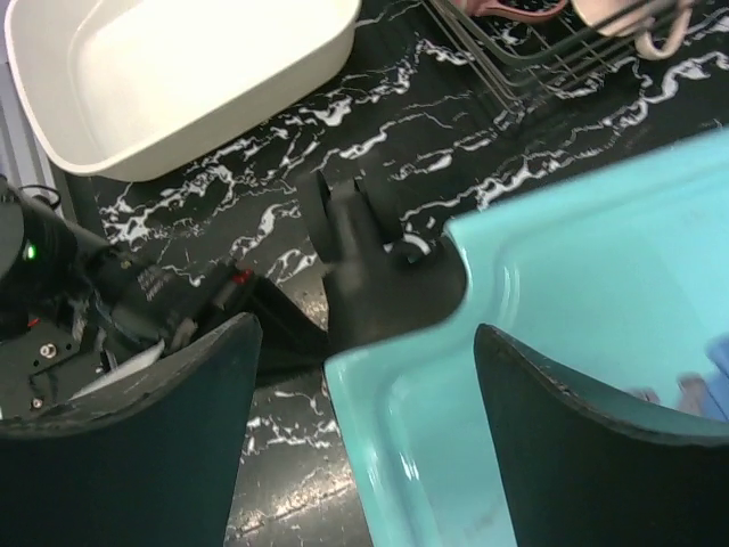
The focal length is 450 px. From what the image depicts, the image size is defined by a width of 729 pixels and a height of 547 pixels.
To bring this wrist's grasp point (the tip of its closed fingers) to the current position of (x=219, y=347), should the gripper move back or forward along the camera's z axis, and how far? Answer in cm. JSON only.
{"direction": "back", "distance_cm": 2.9}

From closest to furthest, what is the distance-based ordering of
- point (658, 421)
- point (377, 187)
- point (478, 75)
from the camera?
point (658, 421) < point (377, 187) < point (478, 75)

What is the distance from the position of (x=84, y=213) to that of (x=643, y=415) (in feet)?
1.903

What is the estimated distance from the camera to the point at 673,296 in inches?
6.94

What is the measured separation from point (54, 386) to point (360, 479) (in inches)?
16.62

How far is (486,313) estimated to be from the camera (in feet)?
0.610

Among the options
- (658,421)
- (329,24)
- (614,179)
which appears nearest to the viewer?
(658,421)

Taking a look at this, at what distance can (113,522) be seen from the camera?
0.223ft

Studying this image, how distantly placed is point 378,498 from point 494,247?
11.8 cm

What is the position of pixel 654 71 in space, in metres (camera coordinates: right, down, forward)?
(0.285, -0.207, 0.440)

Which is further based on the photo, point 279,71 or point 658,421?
point 279,71

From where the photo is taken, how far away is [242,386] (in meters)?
0.130

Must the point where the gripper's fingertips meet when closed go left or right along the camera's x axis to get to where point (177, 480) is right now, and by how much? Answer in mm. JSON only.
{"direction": "left", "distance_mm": 36}

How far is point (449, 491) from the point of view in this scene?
0.607ft

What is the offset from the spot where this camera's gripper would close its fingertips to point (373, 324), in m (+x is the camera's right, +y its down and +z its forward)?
(0.004, 0.001, 0.050)

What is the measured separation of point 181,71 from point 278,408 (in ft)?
1.336

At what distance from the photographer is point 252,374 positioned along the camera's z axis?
5.61 inches

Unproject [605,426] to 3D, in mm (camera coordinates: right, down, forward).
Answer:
(36, 22, 67)

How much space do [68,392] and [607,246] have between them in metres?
0.511

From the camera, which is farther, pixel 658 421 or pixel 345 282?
pixel 345 282

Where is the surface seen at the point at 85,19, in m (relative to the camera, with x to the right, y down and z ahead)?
(-0.343, -0.313, 0.535)

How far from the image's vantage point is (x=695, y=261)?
178mm

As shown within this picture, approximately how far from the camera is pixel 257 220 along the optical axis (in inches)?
18.54

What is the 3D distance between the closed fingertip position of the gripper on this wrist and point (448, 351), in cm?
5.7

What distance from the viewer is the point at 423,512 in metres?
0.186

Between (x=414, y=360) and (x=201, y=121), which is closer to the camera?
(x=414, y=360)

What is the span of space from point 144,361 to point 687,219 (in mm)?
254
